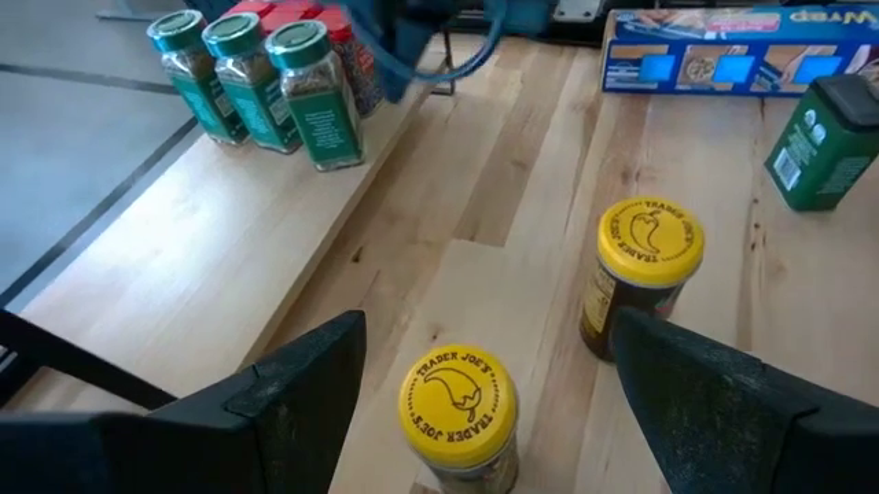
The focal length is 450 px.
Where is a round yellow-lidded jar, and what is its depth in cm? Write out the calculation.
Position in the image: (458, 410)
Endpoints: (400, 419), (517, 419)
Size in pixels = 517 − 400 = 117 px
Real size ≈ 4.6 cm
Distance from the camera = focal length × real size ÷ size in pixels = 450 × 4.6 ÷ 117 = 17.7 cm
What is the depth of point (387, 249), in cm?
37.6
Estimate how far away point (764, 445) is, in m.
0.061
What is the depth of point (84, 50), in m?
3.020
